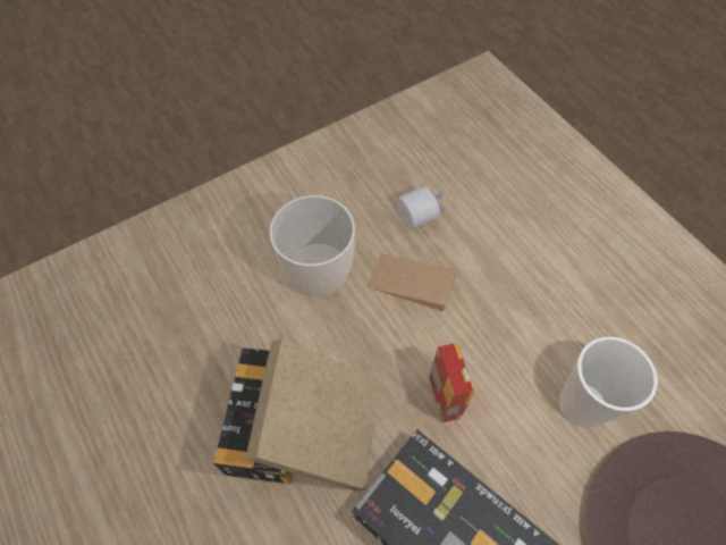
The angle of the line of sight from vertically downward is 30 degrees.
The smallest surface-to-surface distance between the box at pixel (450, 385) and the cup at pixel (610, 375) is 10.5 centimetres.
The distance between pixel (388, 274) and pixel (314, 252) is 10.3 centimetres.
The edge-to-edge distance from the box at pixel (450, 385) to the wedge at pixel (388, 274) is 8.2 centimetres.
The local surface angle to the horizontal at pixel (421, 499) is 0 degrees.
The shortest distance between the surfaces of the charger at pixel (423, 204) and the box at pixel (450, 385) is 20.1 centimetres.
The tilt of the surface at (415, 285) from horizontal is 10 degrees.
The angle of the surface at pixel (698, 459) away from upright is 81 degrees.
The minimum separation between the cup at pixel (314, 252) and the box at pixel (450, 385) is 15.2 centimetres.
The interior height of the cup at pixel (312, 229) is 9.1 centimetres.
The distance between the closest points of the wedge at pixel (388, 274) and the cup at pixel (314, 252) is 2.8 centimetres.
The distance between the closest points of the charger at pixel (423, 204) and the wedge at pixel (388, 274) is 4.5 centimetres.
